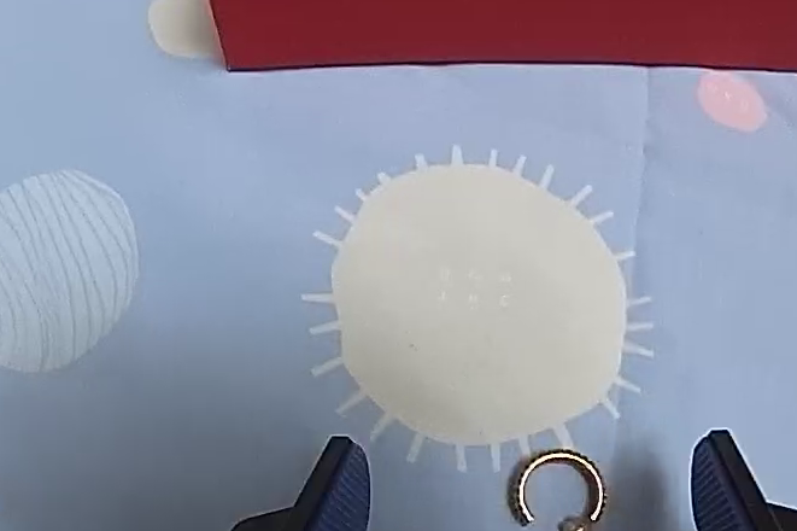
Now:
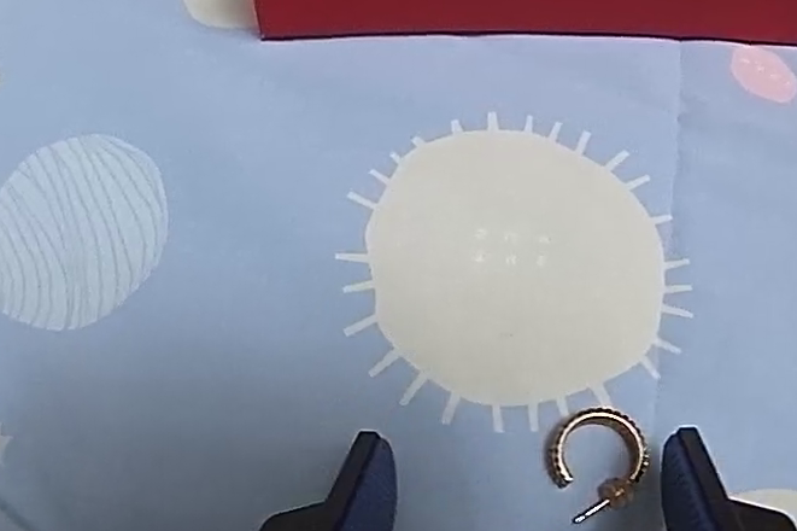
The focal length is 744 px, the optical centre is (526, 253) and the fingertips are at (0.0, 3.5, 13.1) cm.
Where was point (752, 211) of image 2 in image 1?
[716, 245]
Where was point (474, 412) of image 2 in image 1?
[438, 451]
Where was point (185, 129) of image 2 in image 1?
[152, 166]
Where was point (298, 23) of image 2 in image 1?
[263, 55]
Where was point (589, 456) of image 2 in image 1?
[550, 496]
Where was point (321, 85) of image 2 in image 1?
[284, 121]
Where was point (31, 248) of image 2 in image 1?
[6, 287]
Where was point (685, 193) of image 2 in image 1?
[649, 228]
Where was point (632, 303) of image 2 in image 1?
[594, 342]
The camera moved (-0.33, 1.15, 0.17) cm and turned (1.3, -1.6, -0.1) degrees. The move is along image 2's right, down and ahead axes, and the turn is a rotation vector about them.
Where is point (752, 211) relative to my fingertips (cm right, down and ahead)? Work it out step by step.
Match in image 1: (716, 245)
Lens distortion: small
Corrected for the turn = (716, 245) rotated by (-1.3, 1.6, 0.1) degrees = (738, 262)
Disparity in y = 262 - 211 = 51 px
Pixels from centre = 262 - 253 = 9 px
Depth = (focal length * move down - pixels from centre * move ahead) / disparity = (744 * 1.15 - 9 * 0.17) / 51 = (855.6 - 1.53) / 51 = 854.07 / 51 = 16.7 cm
Right of the camera ~ 5.3 cm
Down from the camera ~ -1.0 cm
Offset = (right, down, depth) - fingertips = (5.3, -1.0, 16.7) - (0.0, 3.5, 13.1) = (5.3, -4.5, 3.6) cm
Between the fingers? no
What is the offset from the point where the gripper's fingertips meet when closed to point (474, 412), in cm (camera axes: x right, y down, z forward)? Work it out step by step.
Match in image 1: (438, 451)
Lens distortion: too large to triangulate
Depth by eye ~ 13.2 cm
Right of the camera = (x - centre x) * depth / focal length = (474 - 526) * 13.2 / 744 = -0.9 cm
Down from the camera = (y - centre y) * depth / focal length = (412 - 253) * 13.2 / 744 = 2.8 cm
Offset = (right, down, depth) - fingertips = (-0.9, 2.8, 13.2) - (0.0, 3.5, 13.1) = (-0.9, -0.7, 0.1) cm
Between the fingers? yes
